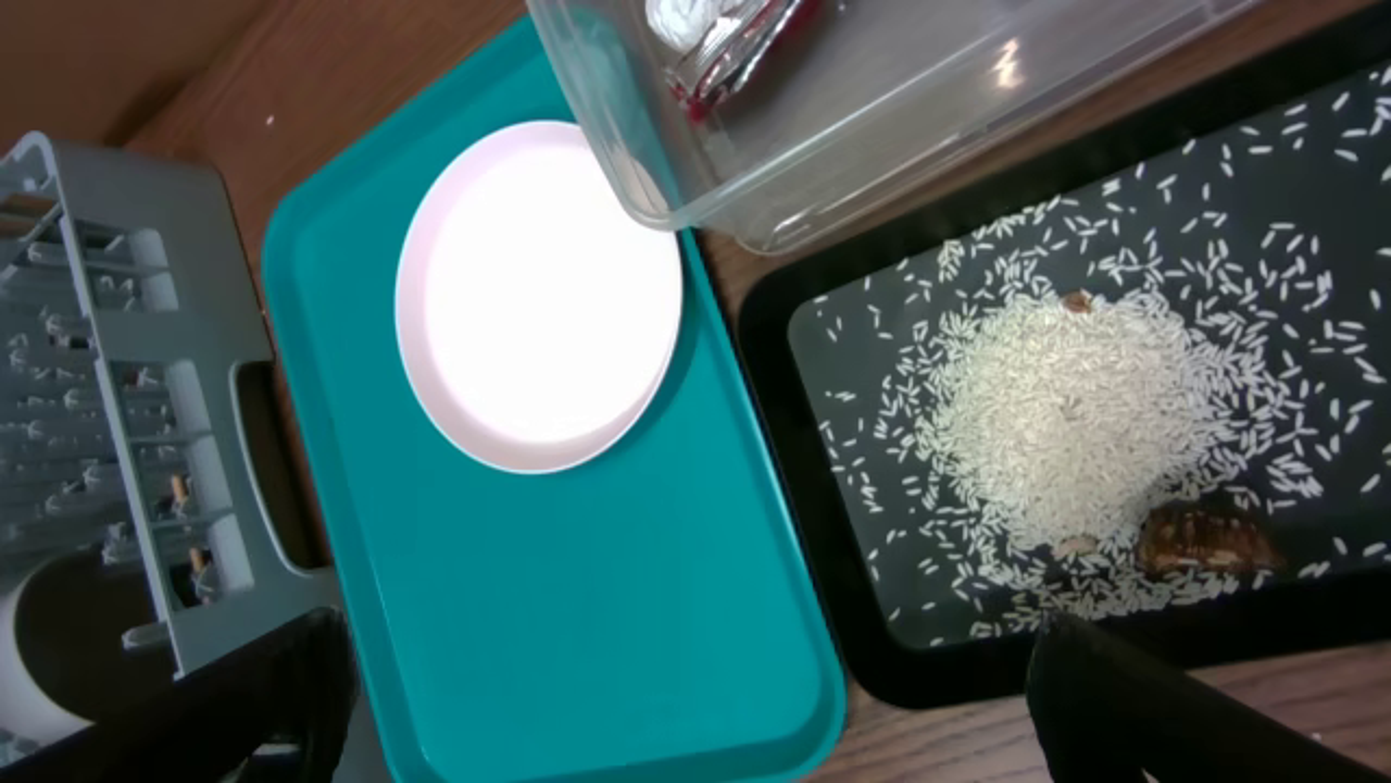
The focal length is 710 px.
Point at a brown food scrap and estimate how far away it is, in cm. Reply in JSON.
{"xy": [1196, 536], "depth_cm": 25.6}
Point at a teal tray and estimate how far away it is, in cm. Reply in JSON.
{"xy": [587, 616], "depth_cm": 38.6}
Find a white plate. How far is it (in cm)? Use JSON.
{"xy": [537, 281], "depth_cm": 39.3}
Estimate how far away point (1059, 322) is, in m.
0.286
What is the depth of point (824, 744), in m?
0.318
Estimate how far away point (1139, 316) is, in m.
0.273
